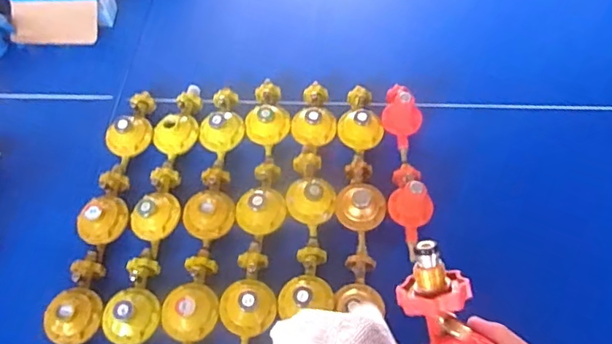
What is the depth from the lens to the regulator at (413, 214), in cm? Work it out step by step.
Opposite edges: (405, 163), (411, 255)
Actual size across the line of sight ≈ 14.8 cm
Size in pixels = √((411 - 405)² + (255 - 163)²) = 92 px
Focal length ≈ 540 px
Depth = focal length × actual size / size in pixels = 540 × 14.8 / 92 = 86.9 cm
